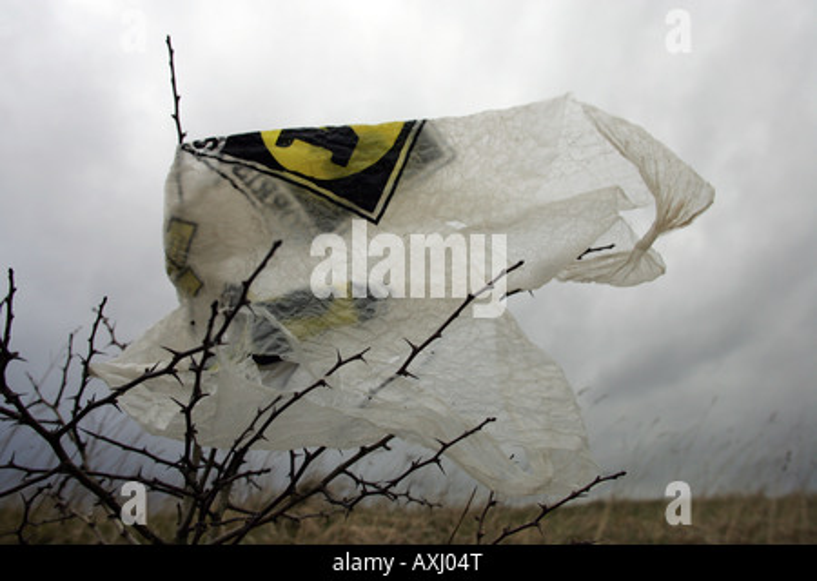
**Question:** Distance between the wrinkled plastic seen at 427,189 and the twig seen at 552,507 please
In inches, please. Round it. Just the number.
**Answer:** 10

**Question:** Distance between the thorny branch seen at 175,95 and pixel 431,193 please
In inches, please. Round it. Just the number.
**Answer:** 8

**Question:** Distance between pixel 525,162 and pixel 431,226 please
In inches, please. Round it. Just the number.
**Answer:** 3

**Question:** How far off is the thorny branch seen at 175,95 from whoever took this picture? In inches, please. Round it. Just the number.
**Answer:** 20

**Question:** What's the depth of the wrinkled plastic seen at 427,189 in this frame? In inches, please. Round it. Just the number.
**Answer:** 20

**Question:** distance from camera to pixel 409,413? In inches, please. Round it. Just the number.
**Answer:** 18

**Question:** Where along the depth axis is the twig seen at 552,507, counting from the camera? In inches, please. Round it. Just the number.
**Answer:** 20

